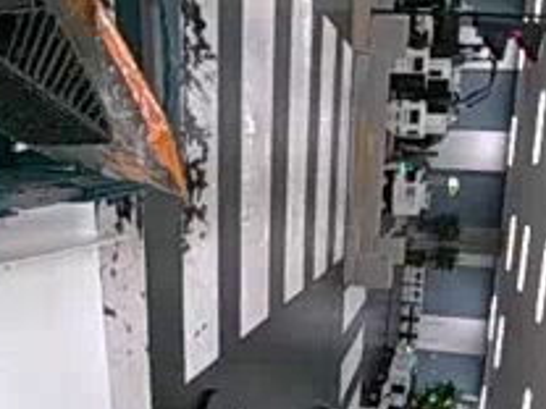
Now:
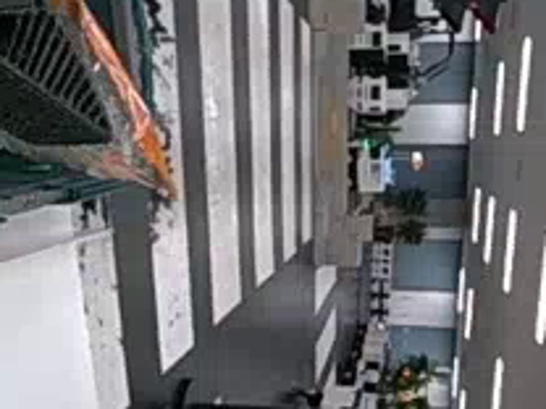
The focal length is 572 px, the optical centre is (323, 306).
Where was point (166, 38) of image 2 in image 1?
[209, 54]
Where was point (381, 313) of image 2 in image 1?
[410, 337]
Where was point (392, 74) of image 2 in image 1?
[432, 99]
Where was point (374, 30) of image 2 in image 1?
[416, 55]
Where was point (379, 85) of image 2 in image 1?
[418, 109]
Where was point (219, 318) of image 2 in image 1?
[245, 331]
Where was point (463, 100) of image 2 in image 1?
[502, 128]
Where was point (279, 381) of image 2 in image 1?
[302, 398]
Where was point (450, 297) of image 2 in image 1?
[480, 325]
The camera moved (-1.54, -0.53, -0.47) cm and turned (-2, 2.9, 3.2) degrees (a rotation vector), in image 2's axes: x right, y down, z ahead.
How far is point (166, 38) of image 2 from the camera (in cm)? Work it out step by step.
Same point in image 1: (209, 54)
Lens distortion: small
Corrected for the turn = (209, 54) rotated by (2, -2.9, -3.2) degrees = (162, 34)
Shift in x = 162 − 166 = -4 px, too small to triangulate
Depth ≈ 252.4 cm
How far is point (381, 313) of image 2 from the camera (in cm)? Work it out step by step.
Same point in image 1: (410, 337)
Lens distortion: small
Corrected for the turn = (410, 337) rotated by (2, -2.9, -3.2) degrees = (382, 313)
Shift in x = 382 − 381 = 1 px, too small to triangulate
Depth ≈ 1490.9 cm
